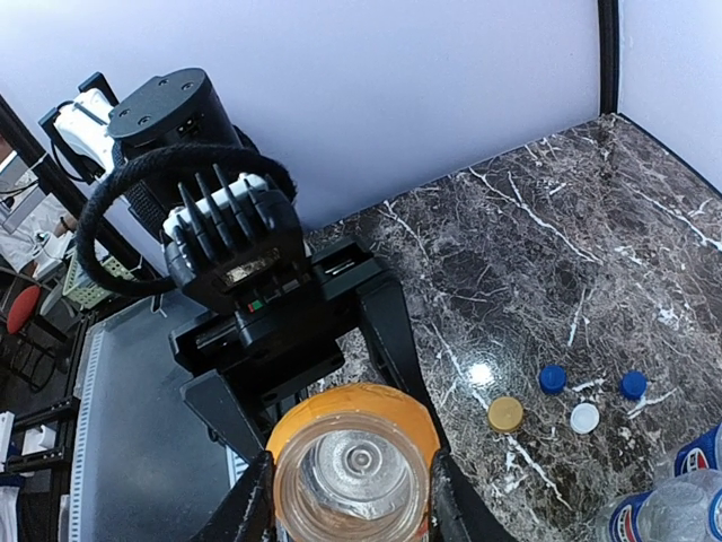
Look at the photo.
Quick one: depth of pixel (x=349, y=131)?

0.598 metres.

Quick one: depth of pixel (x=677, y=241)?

0.408 metres.

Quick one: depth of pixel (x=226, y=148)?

0.093 metres.

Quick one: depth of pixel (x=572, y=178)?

0.544 metres.

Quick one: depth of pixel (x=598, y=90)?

0.625 metres.

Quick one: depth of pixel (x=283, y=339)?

0.161 metres.

